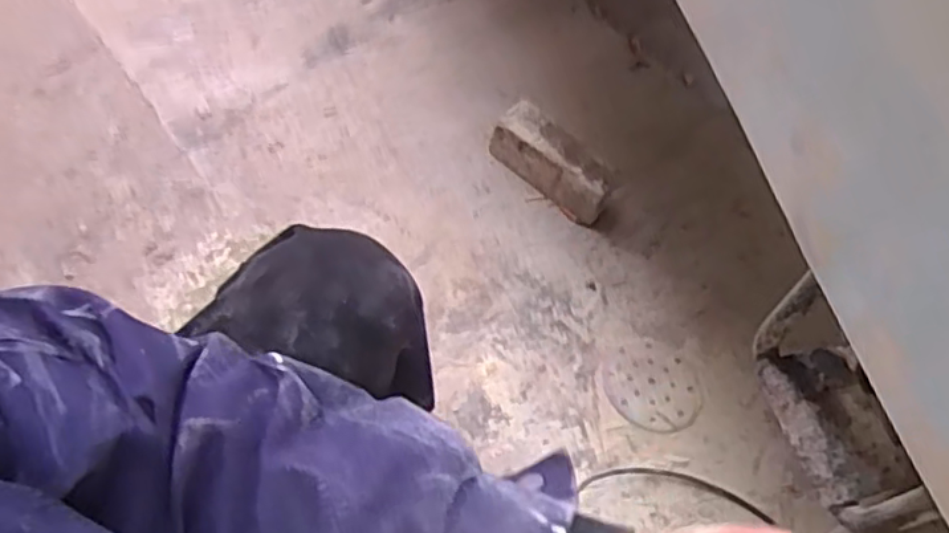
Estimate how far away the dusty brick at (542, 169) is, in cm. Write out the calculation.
Endpoints: (498, 120), (603, 206)
True size ~ 22.3 cm
Apparent size = sqrt((603 - 498)**2 + (206 - 120)**2) = 136 px
Focal length ~ 770 px
Distance from the camera = focal length * true size / apparent size = 770 * 22.3 / 136 = 126.3 cm
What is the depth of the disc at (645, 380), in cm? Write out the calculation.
Endpoints: (602, 386), (701, 386)
True size ~ 14.3 cm
Apparent size = 701 - 602 = 99 px
Distance from the camera = focal length * true size / apparent size = 770 * 14.3 / 99 = 111.2 cm
